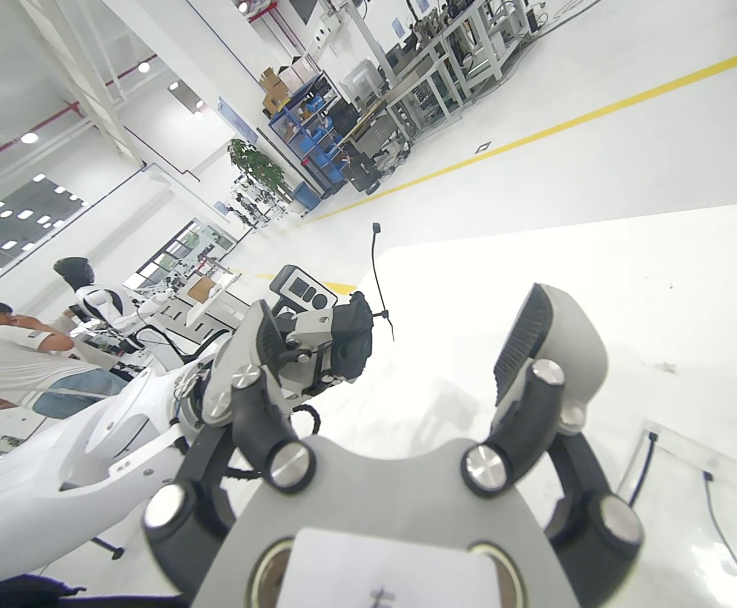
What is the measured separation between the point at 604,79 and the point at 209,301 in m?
3.511

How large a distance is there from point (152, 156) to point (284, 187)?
2897mm

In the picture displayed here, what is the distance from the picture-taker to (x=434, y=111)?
3.703m

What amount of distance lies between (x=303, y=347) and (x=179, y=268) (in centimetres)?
700.8

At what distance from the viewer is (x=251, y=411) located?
0.230ft

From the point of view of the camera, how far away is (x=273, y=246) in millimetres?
5287

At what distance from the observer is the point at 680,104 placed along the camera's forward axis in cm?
124.3

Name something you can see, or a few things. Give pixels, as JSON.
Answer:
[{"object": "black zip tie", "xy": [376, 270]}]

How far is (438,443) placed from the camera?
0.273 meters

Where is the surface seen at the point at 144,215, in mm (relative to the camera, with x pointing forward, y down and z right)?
(5432, -1456, -5211)

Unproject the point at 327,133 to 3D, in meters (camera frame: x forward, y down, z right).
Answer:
(4.330, -2.552, -1.077)

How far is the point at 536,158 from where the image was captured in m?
1.732

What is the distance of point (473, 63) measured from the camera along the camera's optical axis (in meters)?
3.144

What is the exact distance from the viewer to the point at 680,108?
4.030 feet

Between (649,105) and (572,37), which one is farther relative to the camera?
(572,37)

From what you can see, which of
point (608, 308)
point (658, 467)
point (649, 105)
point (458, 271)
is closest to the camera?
point (658, 467)

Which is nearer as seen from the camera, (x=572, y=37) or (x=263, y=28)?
(x=572, y=37)

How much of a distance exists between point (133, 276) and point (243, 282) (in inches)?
99.91
